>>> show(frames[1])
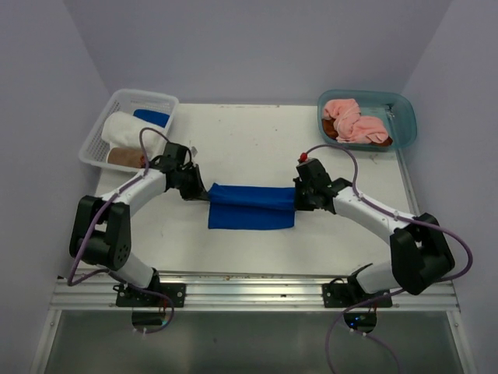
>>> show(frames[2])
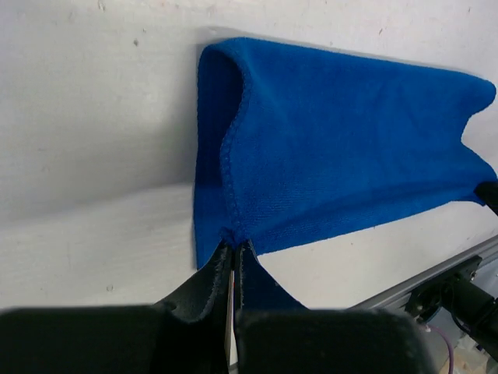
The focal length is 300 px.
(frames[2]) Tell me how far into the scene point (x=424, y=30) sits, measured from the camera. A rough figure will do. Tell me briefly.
The camera sees point (x=424, y=30) at a depth of 23 cm.
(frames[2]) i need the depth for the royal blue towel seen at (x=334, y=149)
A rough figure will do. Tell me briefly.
Measured from the camera, the royal blue towel seen at (x=334, y=149) is 21 cm away.
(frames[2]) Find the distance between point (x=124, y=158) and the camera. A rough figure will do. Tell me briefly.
In camera coordinates, point (x=124, y=158) has a depth of 16 cm.
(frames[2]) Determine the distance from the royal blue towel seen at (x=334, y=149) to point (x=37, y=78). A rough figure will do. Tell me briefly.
The estimated distance from point (x=37, y=78) to the royal blue towel seen at (x=334, y=149) is 17 cm.
